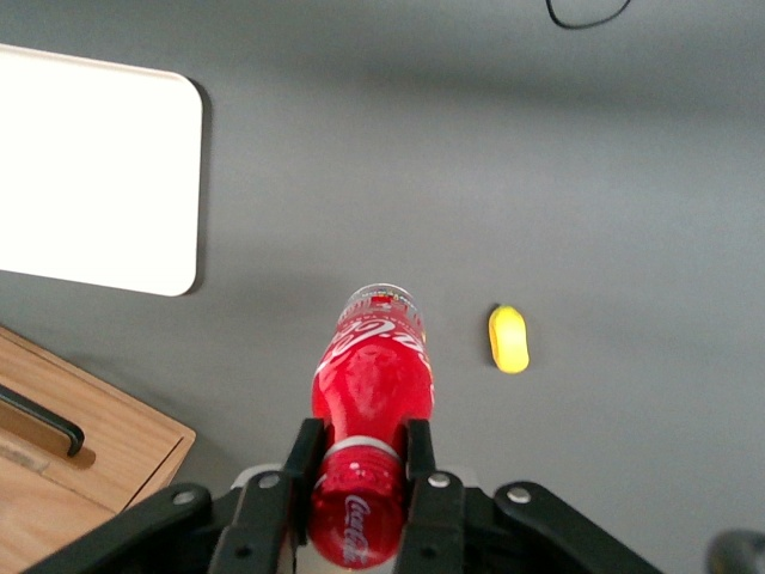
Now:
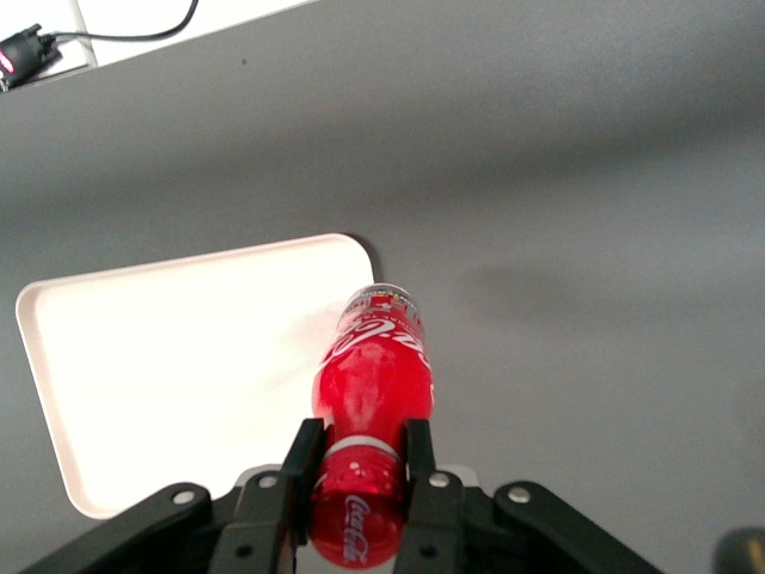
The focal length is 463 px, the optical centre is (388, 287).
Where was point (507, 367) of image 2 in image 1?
[291, 227]
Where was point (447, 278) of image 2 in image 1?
[263, 143]
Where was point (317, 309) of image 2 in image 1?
[154, 135]
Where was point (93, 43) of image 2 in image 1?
out of view
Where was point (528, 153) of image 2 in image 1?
[347, 64]
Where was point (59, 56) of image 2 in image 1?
out of view
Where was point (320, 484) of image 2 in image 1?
on the gripper
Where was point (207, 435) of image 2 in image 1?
[39, 214]
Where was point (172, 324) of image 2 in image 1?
[26, 110]
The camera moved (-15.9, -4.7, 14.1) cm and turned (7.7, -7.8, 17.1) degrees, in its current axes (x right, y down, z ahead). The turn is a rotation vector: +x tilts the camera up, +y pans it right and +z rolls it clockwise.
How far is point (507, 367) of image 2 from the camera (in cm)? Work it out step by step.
Same point in image 1: (291, 227)
Lens distortion: small
Corrected for the turn = (291, 227) rotated by (-7.7, 7.8, -17.1) degrees = (351, 310)
Shift in x = 351 − 507 = -156 px
Pixels from centre = 351 − 388 = -37 px
Depth = (focal length × move right − pixels from centre × move ahead) / shift = (463 × (-15.9) − (-37) × 14.1) / (-156) = (-7361.7 − (-521.7)) / (-156) = -6840 / (-156) = 43.8 cm
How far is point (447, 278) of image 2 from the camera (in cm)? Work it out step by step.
Same point in image 1: (263, 143)
Lens distortion: small
Corrected for the turn = (263, 143) rotated by (-7.7, 7.8, -17.1) degrees = (305, 243)
Shift in x = 305 − 447 = -142 px
Pixels from centre = 305 − 388 = -83 px
Depth = (focal length × move right − pixels from centre × move ahead) / shift = (463 × (-15.9) − (-83) × 14.1) / (-142) = (-7361.7 − (-1170.3)) / (-142) = -6191.4 / (-142) = 43.6 cm
